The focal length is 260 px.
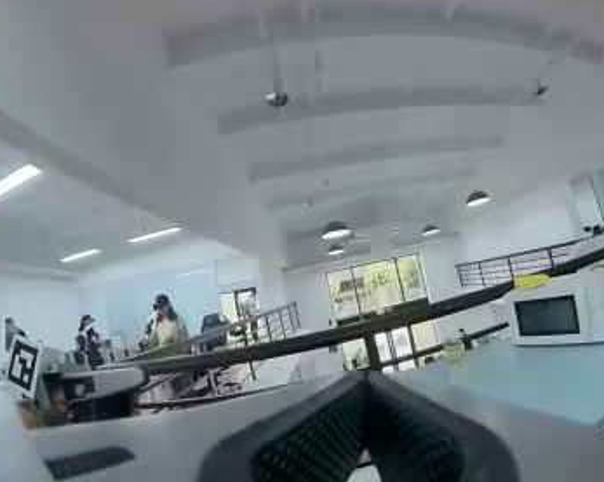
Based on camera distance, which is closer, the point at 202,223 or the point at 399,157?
the point at 202,223

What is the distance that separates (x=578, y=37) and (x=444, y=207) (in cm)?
542.4

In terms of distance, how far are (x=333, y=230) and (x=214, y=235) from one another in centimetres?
200.7

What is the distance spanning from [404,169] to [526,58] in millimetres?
3413

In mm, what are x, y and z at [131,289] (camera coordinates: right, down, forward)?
(-3989, 1089, 5885)

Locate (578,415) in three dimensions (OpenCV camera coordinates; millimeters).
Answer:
(631, 439, 336)

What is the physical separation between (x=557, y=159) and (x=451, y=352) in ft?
16.809

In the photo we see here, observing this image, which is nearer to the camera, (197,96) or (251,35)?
(251,35)

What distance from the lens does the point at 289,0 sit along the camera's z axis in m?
1.882

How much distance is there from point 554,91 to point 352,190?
4629 mm

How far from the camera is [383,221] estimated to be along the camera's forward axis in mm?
6855

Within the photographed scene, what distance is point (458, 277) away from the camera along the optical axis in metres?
6.626

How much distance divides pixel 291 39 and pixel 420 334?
8.263 metres

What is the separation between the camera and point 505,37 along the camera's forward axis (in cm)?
195.7

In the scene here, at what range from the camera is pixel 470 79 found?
9.660 feet

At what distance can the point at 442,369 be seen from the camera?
0.959m

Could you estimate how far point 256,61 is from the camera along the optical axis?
2627 millimetres

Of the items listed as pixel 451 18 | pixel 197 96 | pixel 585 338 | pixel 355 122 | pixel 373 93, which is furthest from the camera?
pixel 355 122

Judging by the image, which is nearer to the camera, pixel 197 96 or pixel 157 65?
pixel 157 65

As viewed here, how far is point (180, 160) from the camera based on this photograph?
293.1cm

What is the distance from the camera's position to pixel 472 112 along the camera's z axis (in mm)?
3685

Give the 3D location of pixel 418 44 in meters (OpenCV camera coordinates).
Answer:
(1.213, -2.302, 2.408)

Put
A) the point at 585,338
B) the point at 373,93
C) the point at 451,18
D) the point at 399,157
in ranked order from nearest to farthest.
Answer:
the point at 585,338 → the point at 451,18 → the point at 373,93 → the point at 399,157
